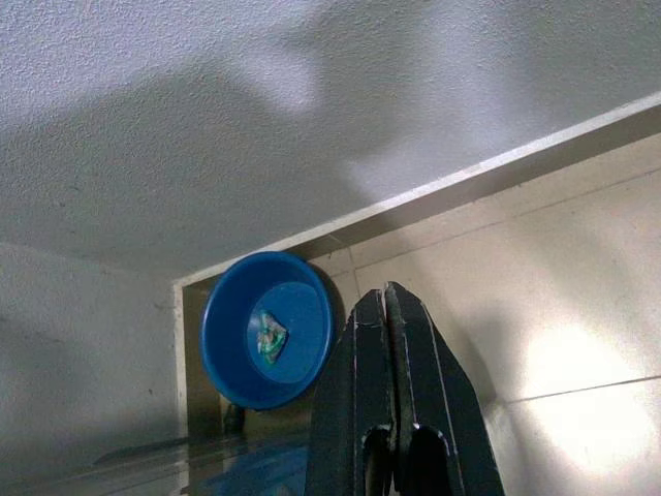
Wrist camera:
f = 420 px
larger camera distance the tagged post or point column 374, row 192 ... No tagged post visible.
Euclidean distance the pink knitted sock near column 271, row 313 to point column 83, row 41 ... Not in view.
